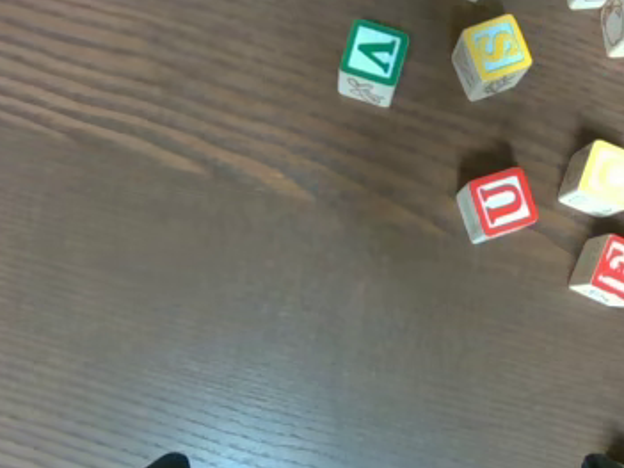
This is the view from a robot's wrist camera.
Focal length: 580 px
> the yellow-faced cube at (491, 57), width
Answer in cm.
3.7 centimetres.
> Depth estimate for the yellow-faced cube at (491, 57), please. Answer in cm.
30.0 centimetres.
